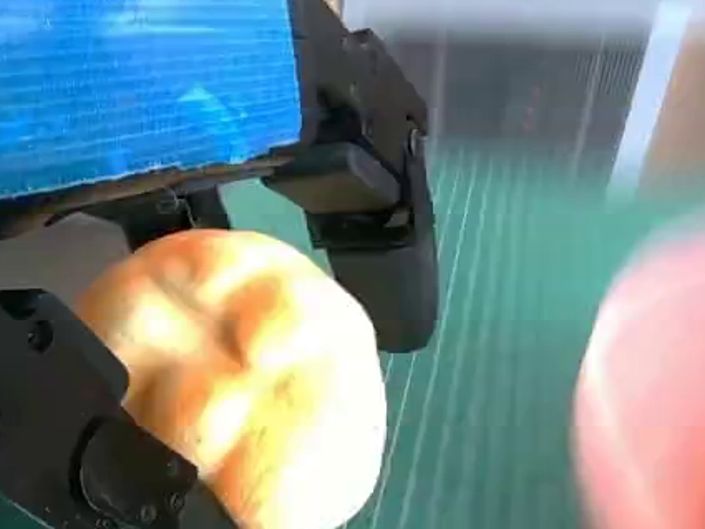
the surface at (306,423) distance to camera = 4.2 in.
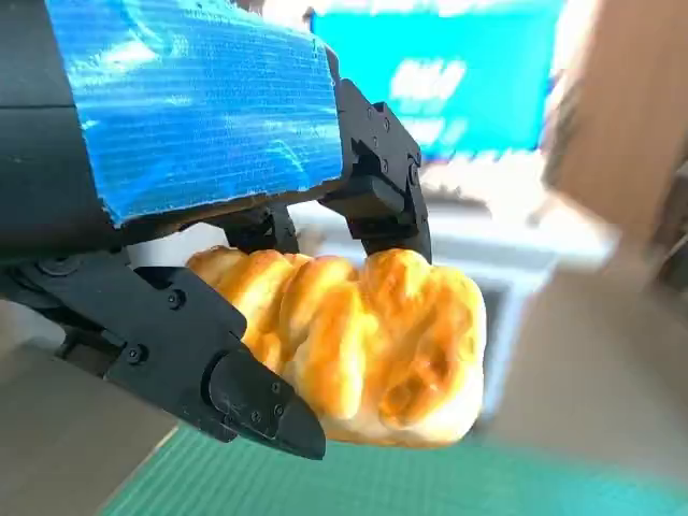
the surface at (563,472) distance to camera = 13.4 in.
